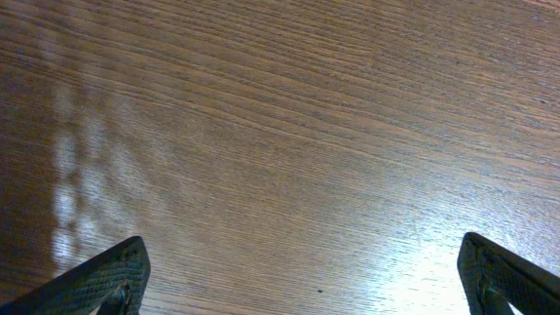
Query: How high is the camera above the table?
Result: It's 18.8 cm up.
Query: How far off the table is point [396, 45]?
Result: Its height is 0.0 cm.
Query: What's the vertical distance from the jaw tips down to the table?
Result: The tips are 10.7 cm up.
